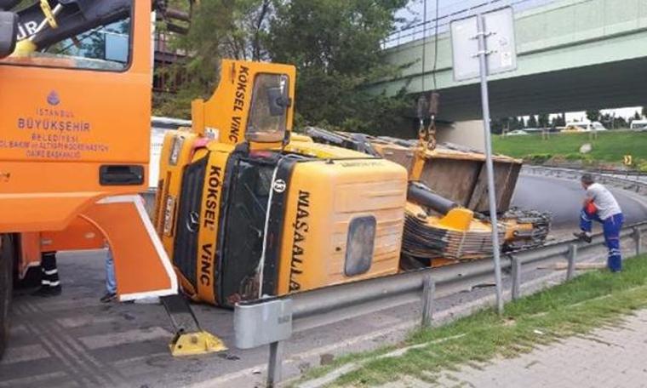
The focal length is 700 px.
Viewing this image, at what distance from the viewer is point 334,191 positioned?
651 cm

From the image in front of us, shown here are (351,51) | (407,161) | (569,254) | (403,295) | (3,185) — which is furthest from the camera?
(351,51)

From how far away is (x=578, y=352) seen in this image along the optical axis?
18.8 feet

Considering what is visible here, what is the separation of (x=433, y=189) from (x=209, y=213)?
251 inches

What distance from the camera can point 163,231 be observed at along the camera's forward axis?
773 cm

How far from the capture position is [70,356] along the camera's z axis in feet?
19.4

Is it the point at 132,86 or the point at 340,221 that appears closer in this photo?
the point at 132,86

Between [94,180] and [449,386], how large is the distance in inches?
107

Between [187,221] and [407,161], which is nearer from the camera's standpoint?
[187,221]

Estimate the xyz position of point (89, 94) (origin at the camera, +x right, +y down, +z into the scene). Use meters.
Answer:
(-1.51, -0.64, 4.51)

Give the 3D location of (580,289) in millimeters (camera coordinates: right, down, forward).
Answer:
(3143, 1173, 8570)

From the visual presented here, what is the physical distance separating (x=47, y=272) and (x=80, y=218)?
3.31 m

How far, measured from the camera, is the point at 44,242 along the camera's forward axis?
18.7ft

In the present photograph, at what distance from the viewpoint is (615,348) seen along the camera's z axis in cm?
595

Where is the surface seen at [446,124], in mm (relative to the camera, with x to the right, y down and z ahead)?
(6477, -3653, 36844)

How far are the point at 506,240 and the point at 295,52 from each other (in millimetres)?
18171

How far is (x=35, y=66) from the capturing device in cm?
437

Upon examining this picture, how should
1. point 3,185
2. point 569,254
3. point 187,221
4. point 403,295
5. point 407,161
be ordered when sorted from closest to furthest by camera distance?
point 3,185
point 403,295
point 187,221
point 569,254
point 407,161

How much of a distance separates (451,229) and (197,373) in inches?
169

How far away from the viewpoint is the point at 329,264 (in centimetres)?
654

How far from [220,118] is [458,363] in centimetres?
402

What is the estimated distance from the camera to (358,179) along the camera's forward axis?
6.73 m

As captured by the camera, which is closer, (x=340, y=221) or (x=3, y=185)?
(x=3, y=185)
